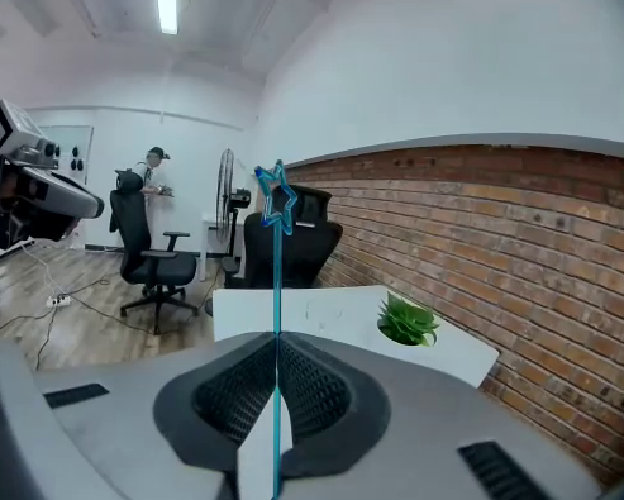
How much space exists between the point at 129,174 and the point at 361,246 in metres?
1.711

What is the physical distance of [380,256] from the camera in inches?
40.02

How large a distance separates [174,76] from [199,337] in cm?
343.4

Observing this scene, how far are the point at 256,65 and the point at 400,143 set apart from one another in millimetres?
2937

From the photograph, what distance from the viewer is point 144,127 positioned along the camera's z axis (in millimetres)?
1754

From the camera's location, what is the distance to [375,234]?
1047mm

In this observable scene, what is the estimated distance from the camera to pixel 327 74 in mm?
1166

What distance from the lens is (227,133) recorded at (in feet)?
7.999

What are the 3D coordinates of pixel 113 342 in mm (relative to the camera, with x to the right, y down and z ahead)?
(-1334, 671, 824)

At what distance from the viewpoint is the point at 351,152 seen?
42.56 inches

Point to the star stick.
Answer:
(276, 303)

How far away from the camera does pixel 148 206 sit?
2.079 metres

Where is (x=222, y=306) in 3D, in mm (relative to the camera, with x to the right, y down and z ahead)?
(-259, 171, 510)

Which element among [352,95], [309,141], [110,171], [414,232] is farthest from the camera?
[110,171]

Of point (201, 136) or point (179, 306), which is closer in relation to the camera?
point (179, 306)

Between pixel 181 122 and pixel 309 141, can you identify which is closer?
pixel 309 141

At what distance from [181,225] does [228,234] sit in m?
1.450

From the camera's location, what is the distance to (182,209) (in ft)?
7.755
